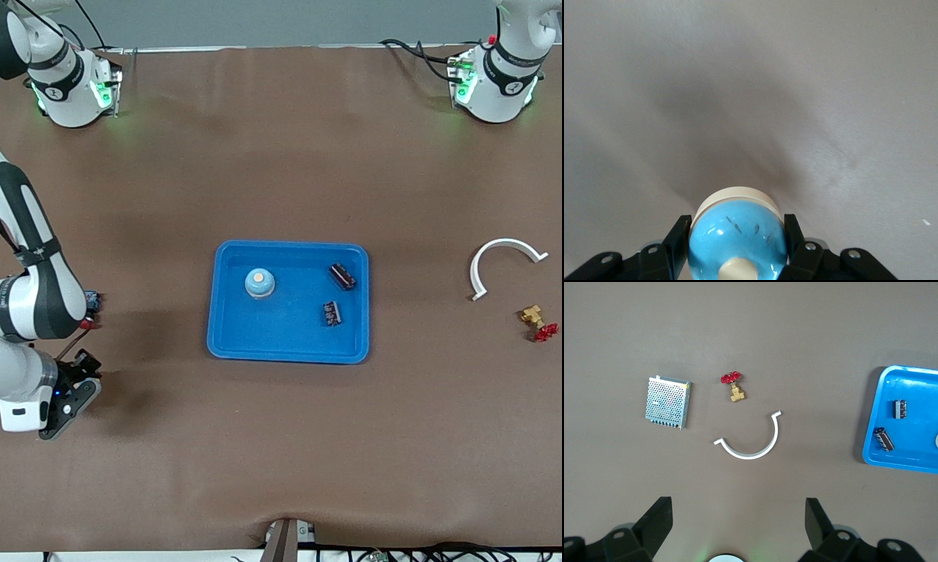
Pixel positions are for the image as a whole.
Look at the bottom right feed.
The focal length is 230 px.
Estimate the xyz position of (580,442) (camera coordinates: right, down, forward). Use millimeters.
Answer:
(-508, 54, 662)

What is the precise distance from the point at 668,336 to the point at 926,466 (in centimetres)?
77.2

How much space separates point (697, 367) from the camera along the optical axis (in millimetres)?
605

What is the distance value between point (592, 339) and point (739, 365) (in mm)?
401

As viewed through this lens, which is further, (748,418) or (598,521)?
(598,521)

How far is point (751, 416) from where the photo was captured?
2.046 feet

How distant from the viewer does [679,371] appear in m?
0.609

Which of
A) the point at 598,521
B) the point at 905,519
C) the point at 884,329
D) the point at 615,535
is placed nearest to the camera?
the point at 615,535

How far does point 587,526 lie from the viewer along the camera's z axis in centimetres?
71.4

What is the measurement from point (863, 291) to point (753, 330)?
0.939 ft

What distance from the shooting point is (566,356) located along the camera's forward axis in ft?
2.019

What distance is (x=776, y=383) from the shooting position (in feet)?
1.980

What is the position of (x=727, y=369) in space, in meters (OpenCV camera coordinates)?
(-0.066, -0.147, 0.602)

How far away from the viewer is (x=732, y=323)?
58.0 centimetres

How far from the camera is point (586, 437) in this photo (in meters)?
0.658

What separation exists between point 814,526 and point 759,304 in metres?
0.570

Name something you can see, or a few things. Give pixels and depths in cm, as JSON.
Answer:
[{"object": "tray", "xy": [874, 428], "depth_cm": 61.2}]

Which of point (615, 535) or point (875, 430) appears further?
point (875, 430)
